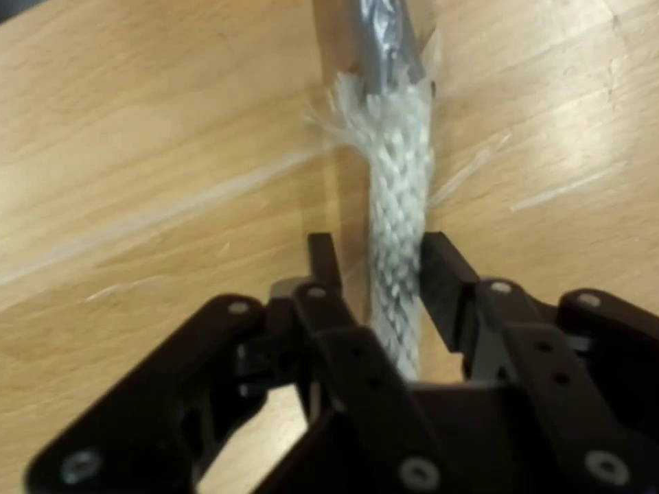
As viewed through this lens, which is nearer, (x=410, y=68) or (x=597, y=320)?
(x=597, y=320)

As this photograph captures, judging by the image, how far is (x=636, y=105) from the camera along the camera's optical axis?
0.554 ft

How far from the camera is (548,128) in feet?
0.552

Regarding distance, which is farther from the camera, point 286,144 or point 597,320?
point 286,144

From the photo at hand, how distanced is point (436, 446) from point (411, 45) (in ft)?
0.373

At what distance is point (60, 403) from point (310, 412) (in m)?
0.125

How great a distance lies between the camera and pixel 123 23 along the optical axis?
0.146m

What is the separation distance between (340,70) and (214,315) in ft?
0.286

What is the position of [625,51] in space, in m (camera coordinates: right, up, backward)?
(0.093, 0.061, -0.163)

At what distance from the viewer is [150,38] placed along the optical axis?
5.82 inches

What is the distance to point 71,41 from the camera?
0.479ft

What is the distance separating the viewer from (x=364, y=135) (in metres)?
0.156

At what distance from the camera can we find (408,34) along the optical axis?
0.145 meters

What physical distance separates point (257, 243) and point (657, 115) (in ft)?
0.456

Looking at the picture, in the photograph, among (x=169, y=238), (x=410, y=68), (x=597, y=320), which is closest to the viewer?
(x=597, y=320)

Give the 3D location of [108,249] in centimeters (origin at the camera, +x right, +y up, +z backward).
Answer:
(-7.5, -0.1, -16.7)

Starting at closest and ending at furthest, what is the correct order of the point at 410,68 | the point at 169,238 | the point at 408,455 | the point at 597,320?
the point at 408,455 < the point at 597,320 < the point at 410,68 < the point at 169,238

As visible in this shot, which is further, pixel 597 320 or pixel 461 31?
pixel 461 31

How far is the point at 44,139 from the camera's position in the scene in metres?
0.154

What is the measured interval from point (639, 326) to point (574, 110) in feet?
0.269

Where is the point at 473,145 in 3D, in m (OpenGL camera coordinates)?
(0.047, 0.033, -0.168)

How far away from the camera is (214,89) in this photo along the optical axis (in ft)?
0.506
